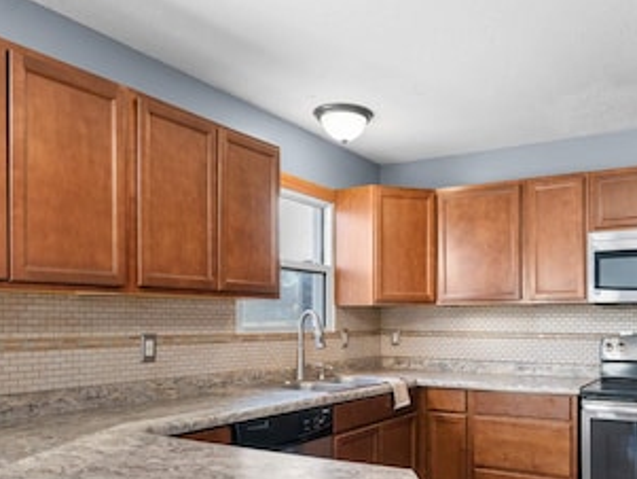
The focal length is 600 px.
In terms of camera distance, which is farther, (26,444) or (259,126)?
(259,126)

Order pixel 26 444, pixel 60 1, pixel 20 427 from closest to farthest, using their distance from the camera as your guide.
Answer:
pixel 26 444
pixel 20 427
pixel 60 1

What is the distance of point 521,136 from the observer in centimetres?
392

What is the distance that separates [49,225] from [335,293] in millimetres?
2285

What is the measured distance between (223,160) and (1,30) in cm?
87

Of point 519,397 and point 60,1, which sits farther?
point 519,397

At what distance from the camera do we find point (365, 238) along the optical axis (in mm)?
4058

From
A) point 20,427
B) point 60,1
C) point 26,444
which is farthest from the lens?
point 60,1

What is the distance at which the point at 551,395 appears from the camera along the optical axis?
3104 millimetres

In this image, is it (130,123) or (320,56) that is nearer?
(130,123)

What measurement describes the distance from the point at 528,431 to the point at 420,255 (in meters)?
1.40

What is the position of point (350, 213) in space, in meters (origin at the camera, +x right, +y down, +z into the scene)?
(0.24, -0.16, 4.14)

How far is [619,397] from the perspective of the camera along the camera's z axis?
2833mm

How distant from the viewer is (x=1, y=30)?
250cm

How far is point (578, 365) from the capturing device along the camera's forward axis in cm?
370

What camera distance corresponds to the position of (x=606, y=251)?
3.30m

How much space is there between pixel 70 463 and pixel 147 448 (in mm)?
200

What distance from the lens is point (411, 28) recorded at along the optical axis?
258 centimetres

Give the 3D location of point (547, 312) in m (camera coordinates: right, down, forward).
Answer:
(1.58, 0.50, 3.87)

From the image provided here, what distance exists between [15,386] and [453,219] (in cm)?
268

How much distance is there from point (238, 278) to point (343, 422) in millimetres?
890

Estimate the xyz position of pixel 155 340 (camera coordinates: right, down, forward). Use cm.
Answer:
(-74, 49, 292)

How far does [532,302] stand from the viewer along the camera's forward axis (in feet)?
11.9
